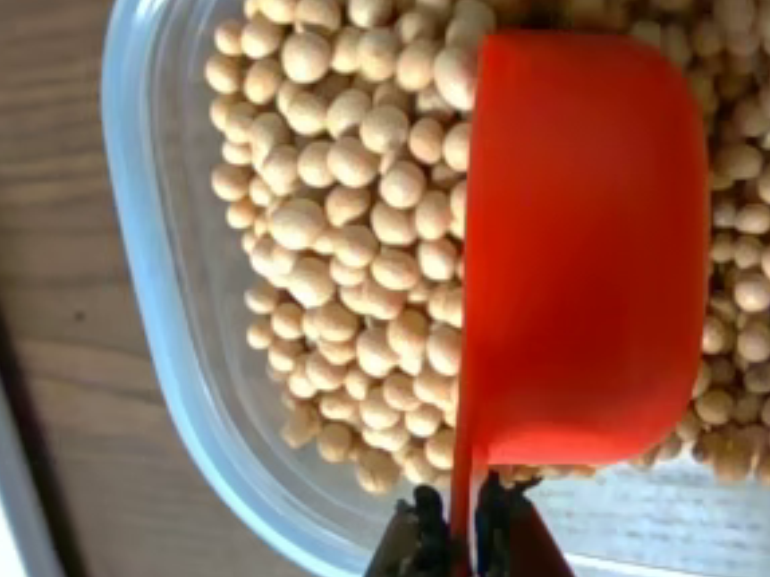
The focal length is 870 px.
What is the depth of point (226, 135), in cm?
14.4
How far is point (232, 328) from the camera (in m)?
0.15
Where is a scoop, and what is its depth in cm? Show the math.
Position in the image: (586, 232)
Edges: (575, 463), (597, 37)
Apparent size = √((597 − 575)² + (463 − 37)²) = 427 px
True size ≈ 5.3 cm
Depth = focal length × true size ÷ apparent size = 870 × 5.3 ÷ 427 = 10.8 cm
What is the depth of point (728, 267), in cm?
13.4
